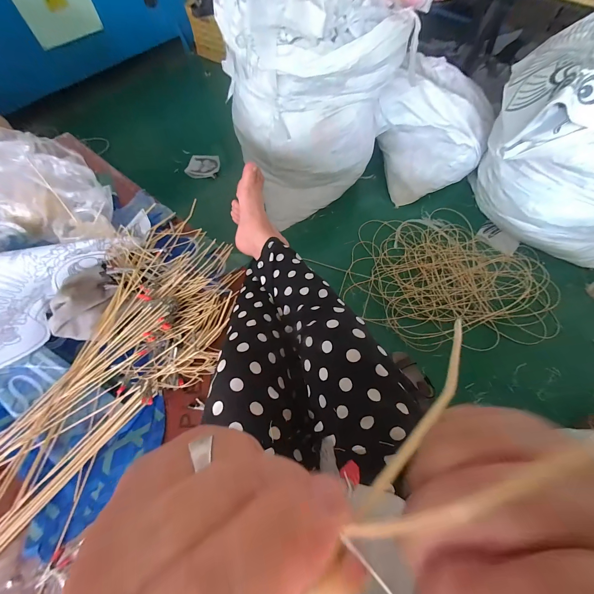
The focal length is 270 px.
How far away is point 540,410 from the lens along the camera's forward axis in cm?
105.6

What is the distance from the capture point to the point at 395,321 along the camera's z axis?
4.296ft

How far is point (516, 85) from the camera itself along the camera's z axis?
3.759ft

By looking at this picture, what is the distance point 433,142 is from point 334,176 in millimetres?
639

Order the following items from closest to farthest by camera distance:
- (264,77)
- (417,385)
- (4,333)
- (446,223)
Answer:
(4,333) < (264,77) < (417,385) < (446,223)

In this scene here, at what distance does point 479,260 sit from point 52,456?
1751 mm

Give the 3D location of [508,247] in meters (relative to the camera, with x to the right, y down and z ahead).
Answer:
(1.186, -0.277, 1.489)

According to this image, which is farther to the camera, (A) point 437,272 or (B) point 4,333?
(A) point 437,272

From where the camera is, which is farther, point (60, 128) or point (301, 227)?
point (60, 128)

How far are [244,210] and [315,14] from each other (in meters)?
0.789

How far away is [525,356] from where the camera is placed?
3.997 feet

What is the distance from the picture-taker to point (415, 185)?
1650 mm

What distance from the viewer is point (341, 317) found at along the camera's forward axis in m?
0.406

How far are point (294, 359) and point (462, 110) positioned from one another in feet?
5.406

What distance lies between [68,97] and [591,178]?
317.1 cm

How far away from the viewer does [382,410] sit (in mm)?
355

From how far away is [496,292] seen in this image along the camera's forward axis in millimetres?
1359

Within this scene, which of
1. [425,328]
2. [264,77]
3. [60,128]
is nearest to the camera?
[264,77]

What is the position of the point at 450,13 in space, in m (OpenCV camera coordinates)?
(0.982, -1.822, 1.707)

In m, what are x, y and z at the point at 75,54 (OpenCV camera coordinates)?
(-1.565, -1.712, 1.877)

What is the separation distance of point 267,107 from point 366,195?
850mm

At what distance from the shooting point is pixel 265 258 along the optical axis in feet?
1.836

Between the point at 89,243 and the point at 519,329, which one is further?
the point at 519,329
